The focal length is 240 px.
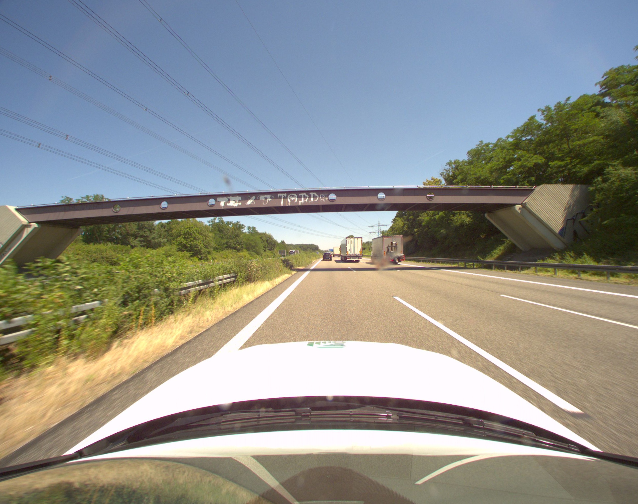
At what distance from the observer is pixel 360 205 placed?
20219mm

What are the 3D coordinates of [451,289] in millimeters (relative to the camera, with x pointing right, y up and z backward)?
(5202, -1555, -9718)

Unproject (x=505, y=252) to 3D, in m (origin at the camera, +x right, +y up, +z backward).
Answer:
(18.38, -0.15, -24.10)

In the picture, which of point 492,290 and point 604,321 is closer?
point 604,321

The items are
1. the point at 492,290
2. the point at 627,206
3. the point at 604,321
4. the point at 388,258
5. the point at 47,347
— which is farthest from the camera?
the point at 388,258

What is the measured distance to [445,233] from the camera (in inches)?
1369

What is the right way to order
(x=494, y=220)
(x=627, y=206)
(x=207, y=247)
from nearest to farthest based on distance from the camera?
1. (x=627, y=206)
2. (x=494, y=220)
3. (x=207, y=247)

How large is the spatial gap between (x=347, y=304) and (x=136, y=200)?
21.3m

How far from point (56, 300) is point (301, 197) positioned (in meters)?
16.9

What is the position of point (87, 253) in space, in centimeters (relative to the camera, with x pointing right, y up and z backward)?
(-3168, -39, -3213)

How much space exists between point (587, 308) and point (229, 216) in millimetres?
23602

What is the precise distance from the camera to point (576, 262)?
14.9 metres

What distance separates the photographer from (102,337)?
350cm

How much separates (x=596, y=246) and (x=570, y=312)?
15408 millimetres

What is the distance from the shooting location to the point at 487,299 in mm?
7488

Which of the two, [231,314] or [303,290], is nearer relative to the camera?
[231,314]

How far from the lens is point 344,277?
50.2ft

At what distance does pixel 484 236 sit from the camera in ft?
109

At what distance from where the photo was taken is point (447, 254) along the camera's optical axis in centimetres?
3622

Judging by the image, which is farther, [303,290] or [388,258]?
[388,258]

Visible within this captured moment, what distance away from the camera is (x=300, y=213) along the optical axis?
75.3 feet

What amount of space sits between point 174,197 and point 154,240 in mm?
44726

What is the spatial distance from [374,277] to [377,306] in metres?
7.92
